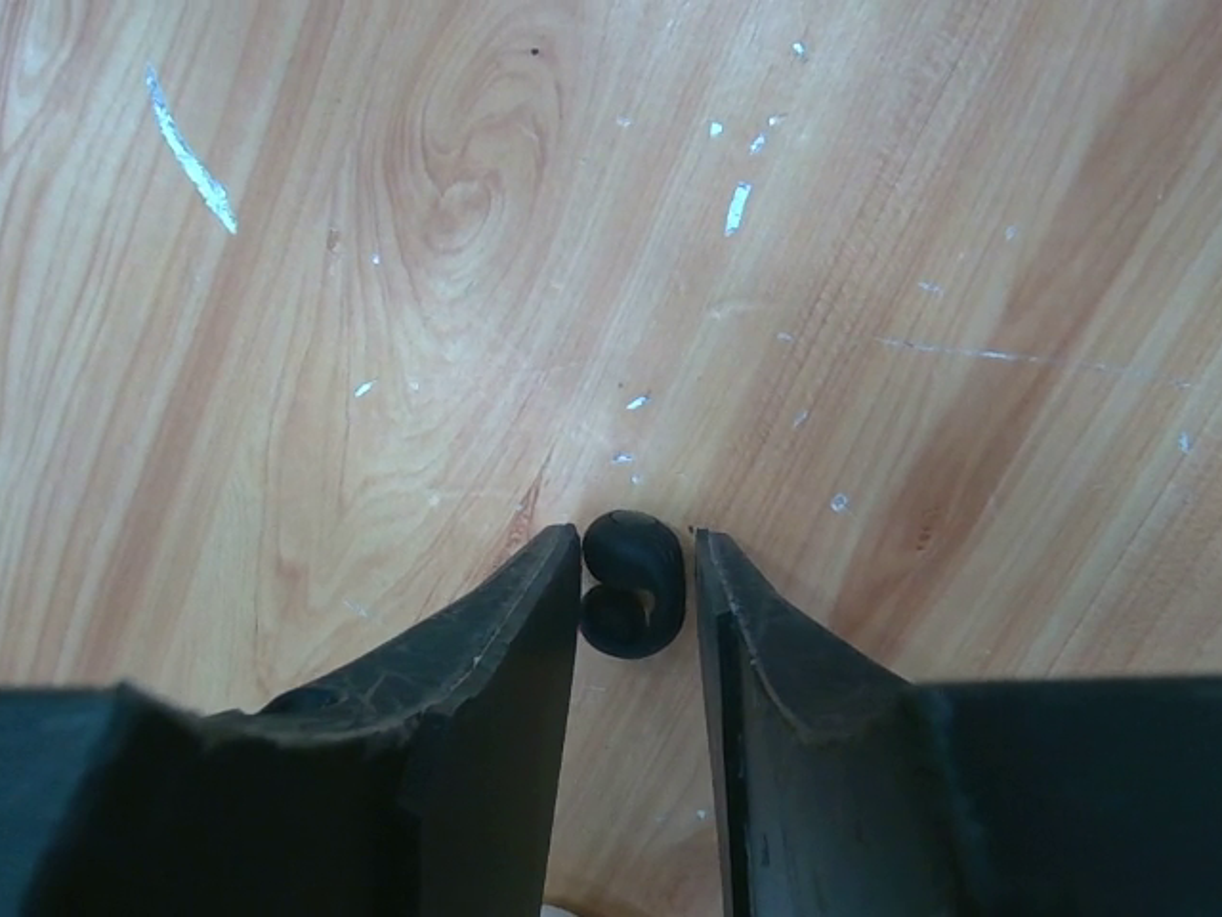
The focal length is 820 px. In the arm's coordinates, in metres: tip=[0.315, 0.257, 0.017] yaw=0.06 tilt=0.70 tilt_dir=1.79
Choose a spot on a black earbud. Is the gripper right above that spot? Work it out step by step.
Black earbud: pixel (632, 606)
Spot straight below the gripper: (640, 552)
Offset right in the picture ≈ -0.002 m
Offset up in the picture ≈ -0.011 m
Picture right, in the arm's axes = (cos(yaw), sin(yaw)) = (cos(0.06), sin(0.06)) = (0.998, 0.060)
Picture up, in the arm's axes = (-sin(yaw), cos(yaw)) = (-0.060, 0.998)
Move = offset right * picture right + offset up * picture up = -0.002 * (0.998, 0.060) + (-0.011) * (-0.060, 0.998) = (-0.001, -0.011) m
Goal = tip + move = (0.315, 0.257) + (-0.001, -0.011) = (0.314, 0.246) m
Length of the move = sqrt((-0.001)^2 + (-0.011)^2) = 0.011 m
Lined up (within 0.02 m)? 0.011 < 0.02, so yes
